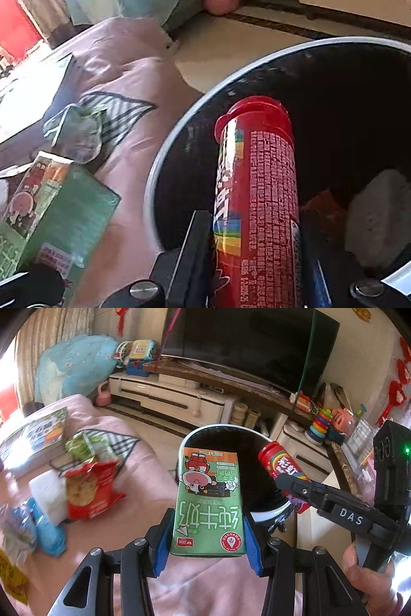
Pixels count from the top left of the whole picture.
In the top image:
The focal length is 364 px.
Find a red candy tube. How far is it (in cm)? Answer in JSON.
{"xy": [257, 230], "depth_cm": 9.7}
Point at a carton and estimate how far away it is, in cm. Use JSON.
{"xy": [50, 224], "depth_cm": 12.8}
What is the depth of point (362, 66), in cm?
24.4
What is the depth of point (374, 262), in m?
0.252
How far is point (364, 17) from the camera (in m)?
1.102
